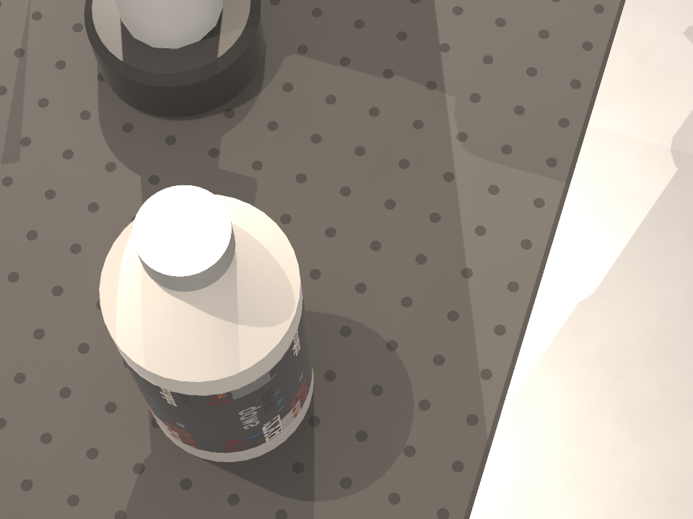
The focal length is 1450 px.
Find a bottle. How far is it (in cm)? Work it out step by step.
Pixel: (211, 322)
Edges: (126, 365), (299, 278)
Apparent size = √((299 - 126)² + (365 - 278)²) = 194 px
Physical size ≈ 6.4 cm
Distance = focal length × physical size / apparent size = 1450 × 6.4 / 194 = 47.8 cm
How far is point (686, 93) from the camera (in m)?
1.447
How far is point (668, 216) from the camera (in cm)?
139.8
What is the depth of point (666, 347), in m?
1.349
